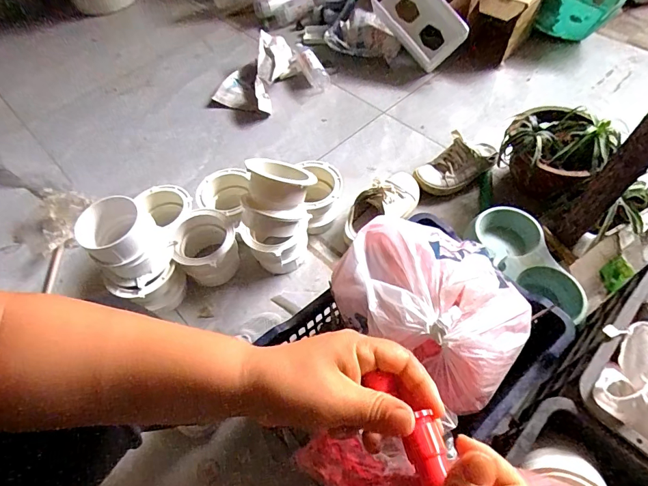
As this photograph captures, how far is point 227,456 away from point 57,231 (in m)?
0.670

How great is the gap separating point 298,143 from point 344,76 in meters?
0.358

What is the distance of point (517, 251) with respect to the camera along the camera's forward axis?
860mm

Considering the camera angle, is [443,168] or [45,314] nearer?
[45,314]

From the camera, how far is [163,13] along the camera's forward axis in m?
1.352

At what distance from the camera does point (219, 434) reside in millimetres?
727

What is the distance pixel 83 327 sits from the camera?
281 millimetres

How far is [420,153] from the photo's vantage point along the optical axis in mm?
1116

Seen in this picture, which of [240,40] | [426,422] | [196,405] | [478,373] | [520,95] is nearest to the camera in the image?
[426,422]

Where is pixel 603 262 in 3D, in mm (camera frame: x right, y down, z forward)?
(592, 41, 845)

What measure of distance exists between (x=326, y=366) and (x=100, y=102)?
1.325 metres

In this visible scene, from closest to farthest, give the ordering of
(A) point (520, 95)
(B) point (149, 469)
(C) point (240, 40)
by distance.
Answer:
1. (B) point (149, 469)
2. (A) point (520, 95)
3. (C) point (240, 40)

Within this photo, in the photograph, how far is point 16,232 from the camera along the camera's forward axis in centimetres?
101.1

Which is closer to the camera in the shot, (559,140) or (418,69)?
(559,140)

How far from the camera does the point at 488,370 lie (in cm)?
46.9

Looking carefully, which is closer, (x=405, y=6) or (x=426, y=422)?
(x=426, y=422)

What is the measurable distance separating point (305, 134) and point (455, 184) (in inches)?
18.67

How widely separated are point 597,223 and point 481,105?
0.572 metres

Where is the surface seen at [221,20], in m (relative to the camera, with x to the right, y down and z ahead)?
(-0.381, -0.823, 1.477)

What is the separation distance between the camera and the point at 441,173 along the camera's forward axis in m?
1.005

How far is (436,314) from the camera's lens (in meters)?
0.476

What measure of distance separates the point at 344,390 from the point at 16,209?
114.5cm

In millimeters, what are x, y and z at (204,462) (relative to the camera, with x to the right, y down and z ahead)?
(-212, 391, 710)
